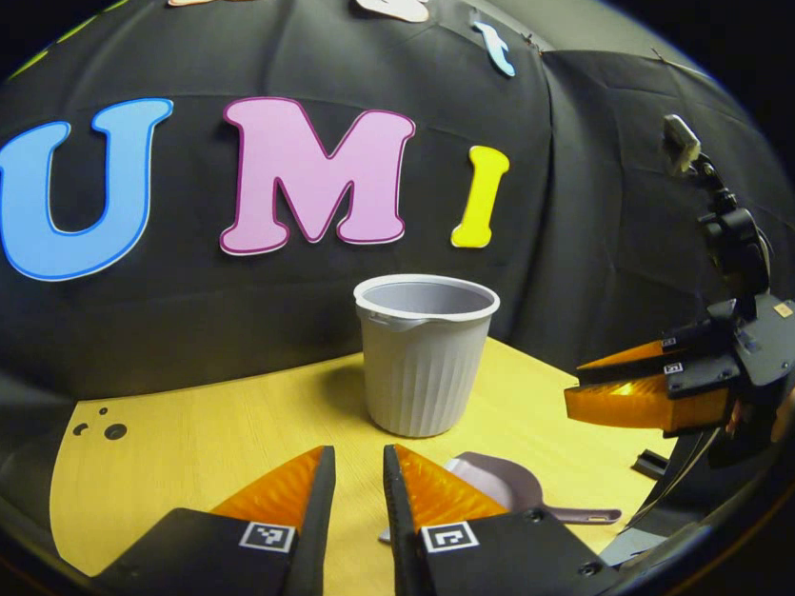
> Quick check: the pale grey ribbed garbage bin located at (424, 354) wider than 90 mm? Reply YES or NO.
YES.
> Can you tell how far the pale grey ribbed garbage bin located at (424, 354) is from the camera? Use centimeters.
~41.2 cm.
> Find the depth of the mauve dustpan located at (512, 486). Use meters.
~0.332 m.
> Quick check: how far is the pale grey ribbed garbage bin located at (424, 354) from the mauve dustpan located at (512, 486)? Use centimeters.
~26.9 cm.
